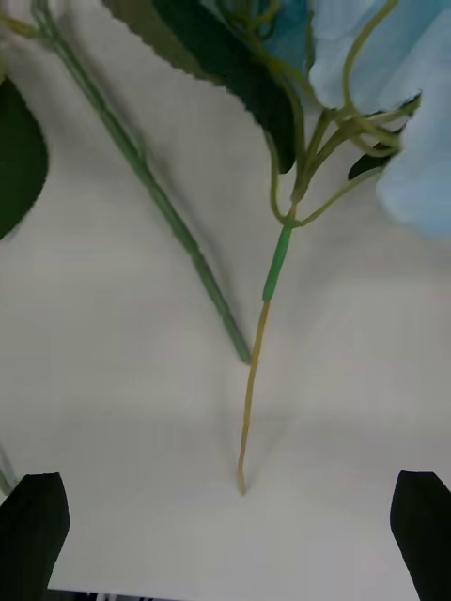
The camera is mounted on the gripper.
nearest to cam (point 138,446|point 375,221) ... point 375,221
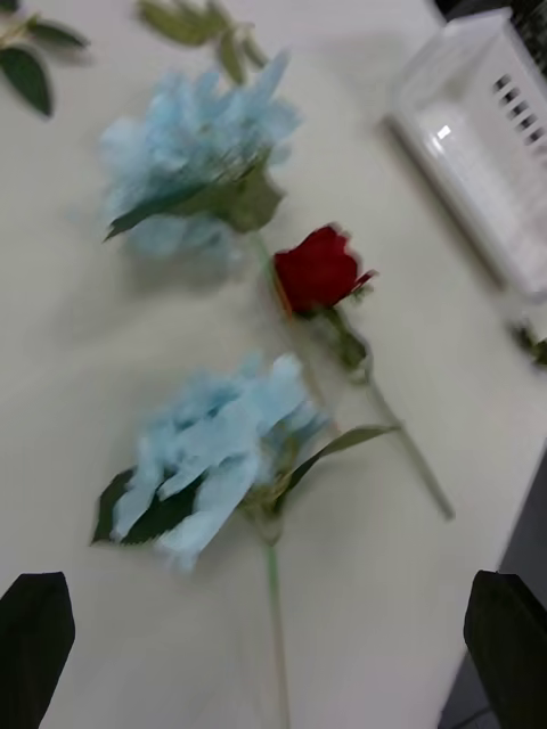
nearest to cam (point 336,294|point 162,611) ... point 162,611
